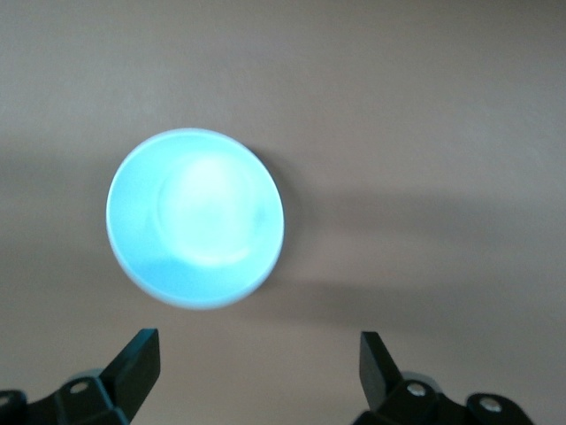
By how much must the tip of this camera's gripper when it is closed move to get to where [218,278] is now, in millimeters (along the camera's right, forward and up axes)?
(-40, 99, 10)

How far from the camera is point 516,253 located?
26.8 cm

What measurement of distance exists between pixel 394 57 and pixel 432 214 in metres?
0.120

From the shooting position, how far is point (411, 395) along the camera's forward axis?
0.331 ft

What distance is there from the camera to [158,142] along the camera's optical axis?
225 millimetres

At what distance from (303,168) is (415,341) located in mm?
171

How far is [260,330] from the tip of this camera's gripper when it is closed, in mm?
129

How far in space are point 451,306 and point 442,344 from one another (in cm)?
3.4

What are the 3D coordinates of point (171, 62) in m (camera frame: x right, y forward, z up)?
(-0.085, 0.252, 0.112)

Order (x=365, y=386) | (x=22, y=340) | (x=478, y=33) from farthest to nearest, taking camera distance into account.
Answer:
(x=22, y=340) > (x=478, y=33) > (x=365, y=386)

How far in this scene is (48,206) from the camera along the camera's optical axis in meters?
0.274

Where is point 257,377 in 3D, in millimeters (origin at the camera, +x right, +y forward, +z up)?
(-24, 294, -141)

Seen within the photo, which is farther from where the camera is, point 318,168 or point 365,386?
point 318,168

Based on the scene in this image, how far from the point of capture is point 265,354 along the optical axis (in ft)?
0.952

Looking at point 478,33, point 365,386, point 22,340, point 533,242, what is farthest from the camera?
point 22,340

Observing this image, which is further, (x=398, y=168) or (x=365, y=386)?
(x=398, y=168)

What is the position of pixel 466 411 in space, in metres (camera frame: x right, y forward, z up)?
(0.053, 0.098, -0.057)

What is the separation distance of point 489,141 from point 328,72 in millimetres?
131

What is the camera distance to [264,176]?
0.220 m

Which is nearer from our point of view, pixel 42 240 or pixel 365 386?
pixel 365 386

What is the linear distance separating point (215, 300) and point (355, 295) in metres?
0.113

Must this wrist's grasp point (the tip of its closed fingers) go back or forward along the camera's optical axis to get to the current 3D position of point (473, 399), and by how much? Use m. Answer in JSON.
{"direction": "back", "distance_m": 0.065}

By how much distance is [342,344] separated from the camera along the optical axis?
286 mm

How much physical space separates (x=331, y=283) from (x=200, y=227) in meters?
0.114

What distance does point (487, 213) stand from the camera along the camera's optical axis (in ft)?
0.865

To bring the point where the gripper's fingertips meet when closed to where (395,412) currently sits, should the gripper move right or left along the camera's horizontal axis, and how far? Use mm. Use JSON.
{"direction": "right", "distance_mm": 41}

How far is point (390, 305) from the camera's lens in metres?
0.279
